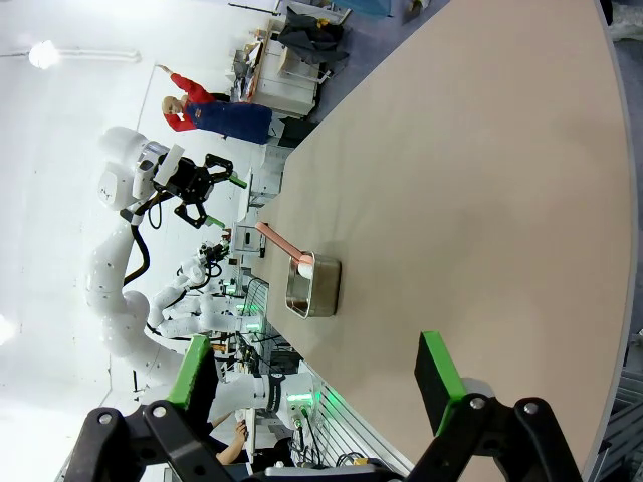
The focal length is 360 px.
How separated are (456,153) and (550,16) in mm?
190

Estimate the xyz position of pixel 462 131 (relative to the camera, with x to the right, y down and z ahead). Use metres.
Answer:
(0.158, -0.130, 0.380)

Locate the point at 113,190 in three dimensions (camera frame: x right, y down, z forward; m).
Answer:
(-0.429, -0.114, 0.656)

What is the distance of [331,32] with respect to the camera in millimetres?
3581

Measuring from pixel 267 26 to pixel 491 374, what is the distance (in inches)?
180.70

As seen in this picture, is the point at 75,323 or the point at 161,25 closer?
the point at 161,25

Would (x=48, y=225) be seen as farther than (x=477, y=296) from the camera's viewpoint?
Yes

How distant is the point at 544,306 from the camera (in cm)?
25.3

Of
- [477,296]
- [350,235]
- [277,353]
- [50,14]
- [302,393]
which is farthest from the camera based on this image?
[50,14]

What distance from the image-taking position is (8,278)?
3861mm

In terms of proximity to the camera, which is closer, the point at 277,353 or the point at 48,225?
the point at 277,353

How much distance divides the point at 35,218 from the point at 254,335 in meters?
4.169

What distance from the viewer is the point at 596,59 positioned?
20.7 cm

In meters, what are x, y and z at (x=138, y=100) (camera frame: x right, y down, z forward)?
(-2.647, -2.075, 4.482)

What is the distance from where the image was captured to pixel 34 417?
3370 mm

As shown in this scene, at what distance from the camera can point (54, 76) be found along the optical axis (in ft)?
12.741

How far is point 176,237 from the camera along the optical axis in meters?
5.051

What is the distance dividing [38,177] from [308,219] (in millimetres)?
5088

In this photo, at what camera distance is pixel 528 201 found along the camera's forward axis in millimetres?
282

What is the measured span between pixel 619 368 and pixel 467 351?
16.4 cm

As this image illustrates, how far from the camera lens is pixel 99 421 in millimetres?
83

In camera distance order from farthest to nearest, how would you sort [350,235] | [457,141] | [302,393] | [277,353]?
1. [277,353]
2. [302,393]
3. [350,235]
4. [457,141]

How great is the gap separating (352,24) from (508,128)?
12.905 ft
